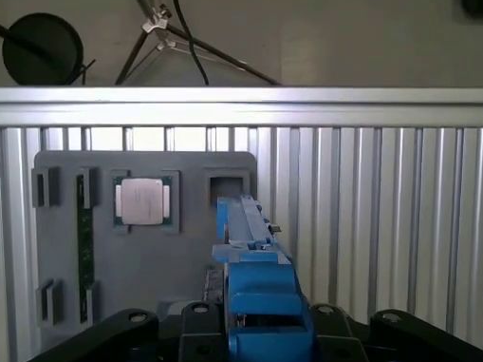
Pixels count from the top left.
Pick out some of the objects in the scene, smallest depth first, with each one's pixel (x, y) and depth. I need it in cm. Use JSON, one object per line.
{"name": "gray plastic tray", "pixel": [92, 267], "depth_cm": 35.0}
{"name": "black round stand base", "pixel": [61, 64], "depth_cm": 109.0}

